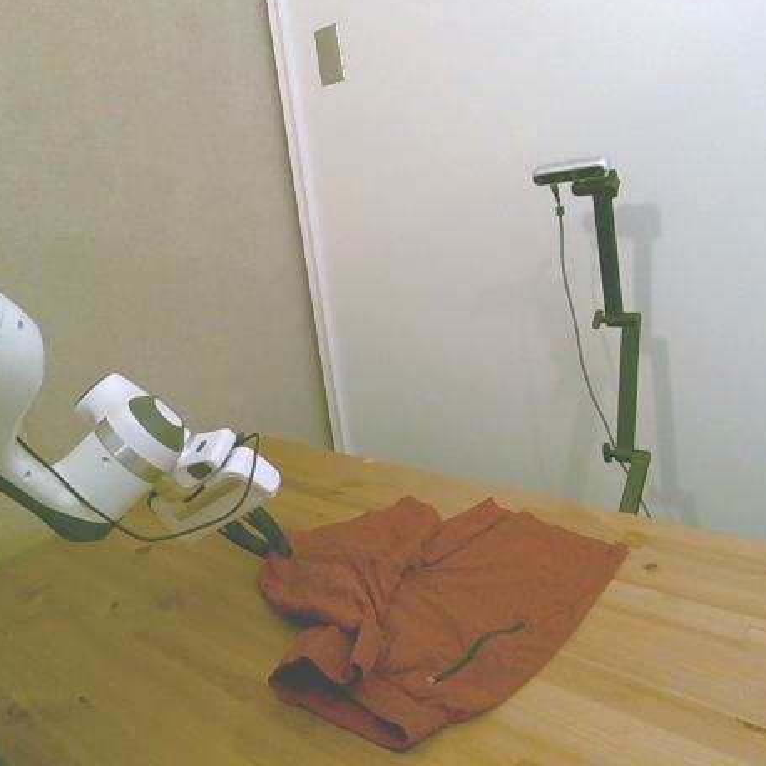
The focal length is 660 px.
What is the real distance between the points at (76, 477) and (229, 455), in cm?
19.0
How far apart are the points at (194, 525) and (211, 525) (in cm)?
2.6
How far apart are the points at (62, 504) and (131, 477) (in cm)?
7.4
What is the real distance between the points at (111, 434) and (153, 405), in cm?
5.5
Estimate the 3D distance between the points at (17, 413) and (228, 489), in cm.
32.4
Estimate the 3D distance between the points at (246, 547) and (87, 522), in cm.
26.1
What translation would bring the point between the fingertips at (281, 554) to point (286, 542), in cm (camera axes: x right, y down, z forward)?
0.9, -2.2, -1.8
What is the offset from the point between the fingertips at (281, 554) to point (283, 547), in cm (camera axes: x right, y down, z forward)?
0.6, -1.7, -2.7
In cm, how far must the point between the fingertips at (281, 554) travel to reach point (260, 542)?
3.5
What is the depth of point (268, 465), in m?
0.866
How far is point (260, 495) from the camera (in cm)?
85.8
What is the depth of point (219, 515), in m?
0.899
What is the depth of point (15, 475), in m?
0.654
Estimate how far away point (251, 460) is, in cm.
85.2
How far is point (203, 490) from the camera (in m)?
0.868
